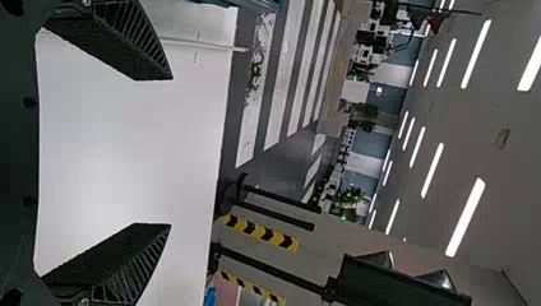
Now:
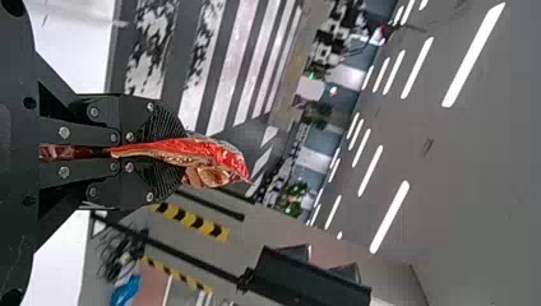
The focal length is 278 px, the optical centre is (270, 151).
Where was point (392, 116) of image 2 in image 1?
[451, 110]
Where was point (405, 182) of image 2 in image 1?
[479, 180]
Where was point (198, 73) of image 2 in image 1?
[255, 89]
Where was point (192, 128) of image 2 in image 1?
[251, 144]
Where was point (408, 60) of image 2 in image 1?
[463, 47]
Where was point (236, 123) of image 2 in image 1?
[289, 133]
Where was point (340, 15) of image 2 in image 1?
[380, 13]
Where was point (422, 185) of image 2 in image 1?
[502, 181]
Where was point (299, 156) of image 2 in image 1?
[347, 161]
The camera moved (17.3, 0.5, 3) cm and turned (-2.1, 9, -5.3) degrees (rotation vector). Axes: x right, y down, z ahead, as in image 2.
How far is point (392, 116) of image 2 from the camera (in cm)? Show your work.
Same point in image 1: (451, 110)
Lens distortion: small
Without the rotation = (451, 110) rotated by (2.1, -9, 5.3) degrees = (398, 117)
Shift in x = 398 - 392 = 6 px, too small to triangulate
Estimated depth ≈ 629.2 cm
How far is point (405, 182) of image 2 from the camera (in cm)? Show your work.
Same point in image 1: (479, 180)
Lens distortion: small
Without the rotation = (479, 180) rotated by (2.1, -9, 5.3) degrees = (414, 183)
Shift in x = 414 - 405 = 9 px, too small to triangulate
Estimated depth ≈ 403.7 cm
